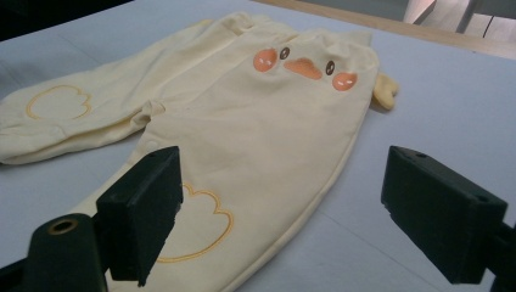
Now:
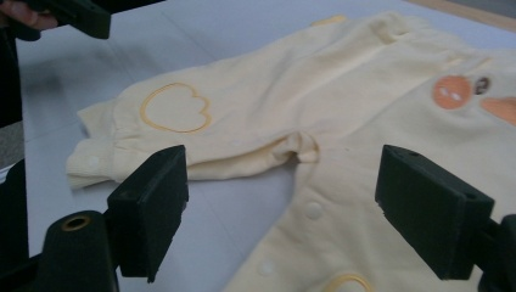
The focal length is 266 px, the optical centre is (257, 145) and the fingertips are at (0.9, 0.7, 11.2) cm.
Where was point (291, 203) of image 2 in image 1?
[137, 145]
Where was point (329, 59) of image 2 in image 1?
[190, 51]
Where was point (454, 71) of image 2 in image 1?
[270, 46]
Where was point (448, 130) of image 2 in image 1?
[262, 86]
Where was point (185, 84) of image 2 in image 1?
[70, 85]
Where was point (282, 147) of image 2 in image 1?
[139, 114]
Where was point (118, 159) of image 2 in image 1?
[2, 144]
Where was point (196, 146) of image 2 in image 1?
[72, 125]
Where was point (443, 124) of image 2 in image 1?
[259, 82]
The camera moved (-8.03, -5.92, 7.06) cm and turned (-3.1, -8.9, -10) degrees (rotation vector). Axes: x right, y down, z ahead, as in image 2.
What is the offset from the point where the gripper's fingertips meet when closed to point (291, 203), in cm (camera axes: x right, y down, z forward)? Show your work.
Match in image 1: (137, 145)
Lens distortion: small
Without the rotation = (137, 145) rotated by (3.1, 8.9, 10) degrees = (186, 115)
Disparity in x = 186 - 291 = -105 px
Pixels from centre = 186 - 257 = -71 px
Depth = (focal length * move right - pixels from centre * move ahead) / disparity = (266 * (-8.03) - (-71) * 7.06) / (-105) = (-2135.98 - (-501.26)) / (-105) = -1634.72 / (-105) = 15.6 cm
Right of the camera = (x - centre x) * depth / focal length = (291 - 257) * 15.6 / 266 = 2.0 cm
Down from the camera = (y - centre y) * depth / focal length = (203 - 145) * 15.6 / 266 = 3.4 cm
Offset = (right, down, depth) - fingertips = (2.0, 3.4, 15.6) - (0.9, 0.7, 11.2) = (1.1, 2.7, 4.4) cm
Is that point where the fingertips would close? no
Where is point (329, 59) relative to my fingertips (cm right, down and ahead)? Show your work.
Match in image 1: (190, 51)
Lens distortion: small
Without the rotation = (190, 51) rotated by (3.1, 8.9, 10) degrees = (250, 30)
Disparity in x = 250 - 329 = -79 px
Pixels from centre = 250 - 257 = -7 px
Depth = (focal length * move right - pixels from centre * move ahead) / disparity = (266 * (-8.03) - (-7) * 7.06) / (-79) = (-2135.98 - (-49.42)) / (-79) = -2086.56 / (-79) = 26.4 cm
Right of the camera = (x - centre x) * depth / focal length = (329 - 257) * 26.4 / 266 = 7.1 cm
Down from the camera = (y - centre y) * depth / focal length = (59 - 145) * 26.4 / 266 = -8.5 cm
Offset = (right, down, depth) - fingertips = (7.1, -8.5, 26.4) - (0.9, 0.7, 11.2) = (6.2, -9.2, 15.2) cm
Is that point where the fingertips would close? no
